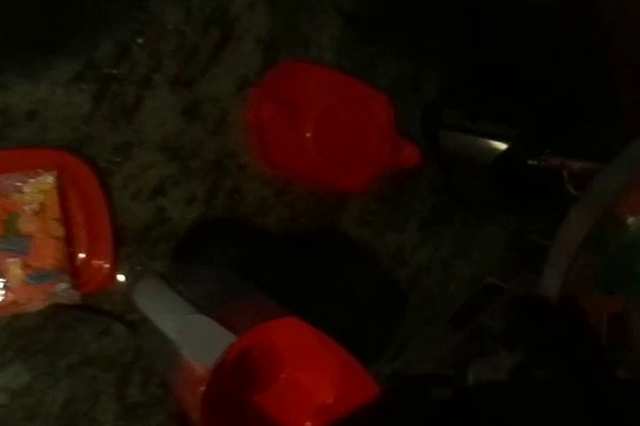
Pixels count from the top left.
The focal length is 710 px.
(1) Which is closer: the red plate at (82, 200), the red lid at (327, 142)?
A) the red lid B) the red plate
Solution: B)
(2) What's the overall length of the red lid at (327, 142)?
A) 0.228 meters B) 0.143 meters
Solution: A)
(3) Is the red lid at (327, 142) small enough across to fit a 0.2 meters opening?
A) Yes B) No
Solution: A)
